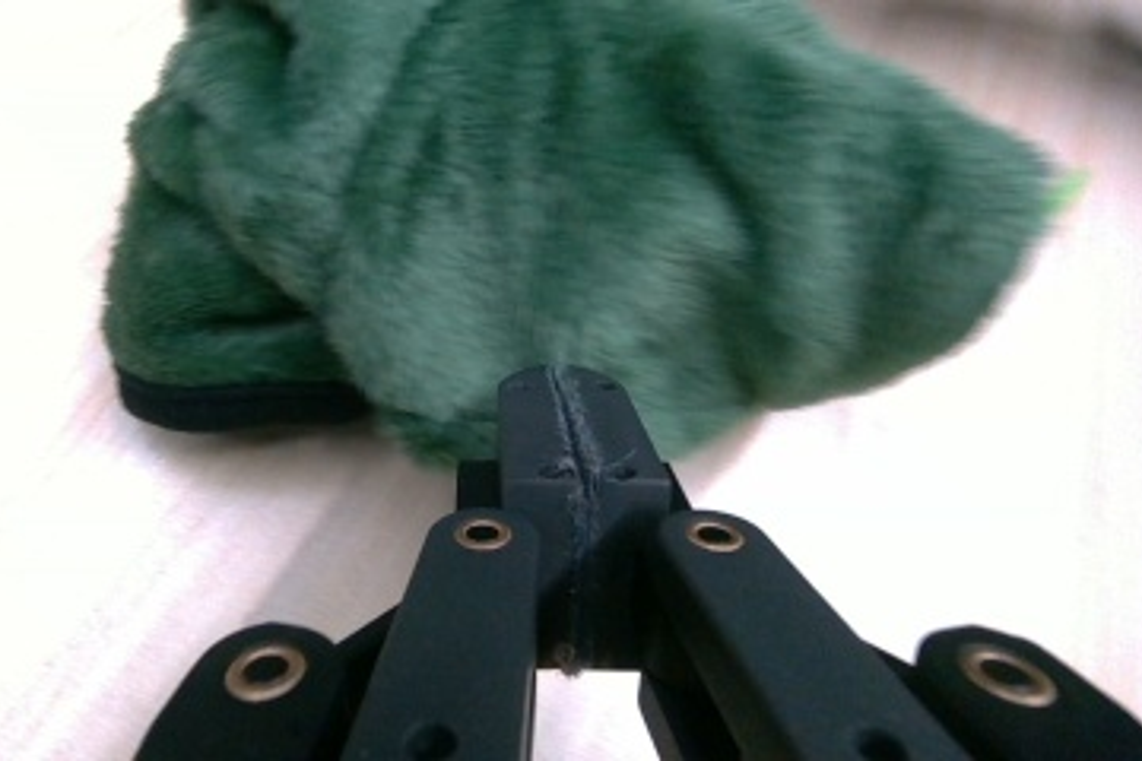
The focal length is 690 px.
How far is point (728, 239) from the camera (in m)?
0.11
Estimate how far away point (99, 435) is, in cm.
13.3
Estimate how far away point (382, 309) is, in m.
0.12
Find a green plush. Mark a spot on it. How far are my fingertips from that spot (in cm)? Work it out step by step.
Where the fingertips would meet: pixel (553, 426), depth ≈ 11.4 cm
Green plush: pixel (467, 191), depth ≈ 11.8 cm
Forward = object depth − fingertip depth = 11.8 − 11.4 = 0.4 cm
Right of the fingertips ≈ -1.4 cm
Down from the fingertips ≈ -4.0 cm
Distance = √(forward² + right² + down²) = √(0.4² + (-1.4)² + (-4.0)²) = 4.3 cm
